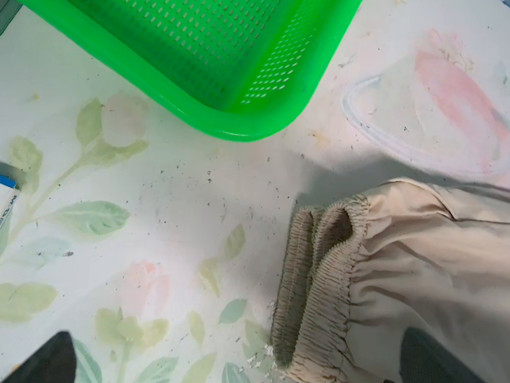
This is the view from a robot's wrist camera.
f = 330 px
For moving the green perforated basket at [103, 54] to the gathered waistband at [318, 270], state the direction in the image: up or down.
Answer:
down
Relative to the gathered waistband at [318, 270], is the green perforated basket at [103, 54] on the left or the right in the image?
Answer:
left
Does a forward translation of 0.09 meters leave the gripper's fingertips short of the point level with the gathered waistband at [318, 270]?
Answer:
yes
